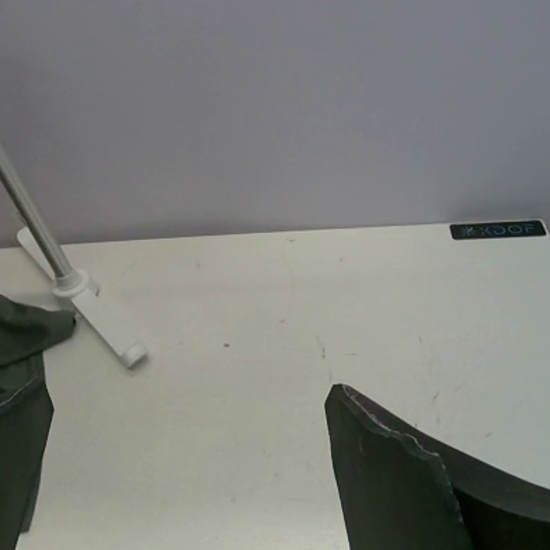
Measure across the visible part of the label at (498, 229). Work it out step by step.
Actual size ≈ 11.1 cm
Edges: (451, 232), (543, 227)
Size in pixels = sqrt((543 - 451)^2 + (232 - 227)^2) = 92 px
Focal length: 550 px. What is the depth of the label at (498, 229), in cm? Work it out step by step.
Depth = focal length * actual size / size in pixels = 550 * 11.1 / 92 = 66.4 cm
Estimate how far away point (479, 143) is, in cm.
65.2
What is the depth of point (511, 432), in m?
0.50
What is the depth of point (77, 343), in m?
0.70
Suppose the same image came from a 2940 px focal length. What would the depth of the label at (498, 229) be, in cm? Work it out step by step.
Depth = focal length * actual size / size in pixels = 2940 * 11.1 / 92 = 354.7 cm
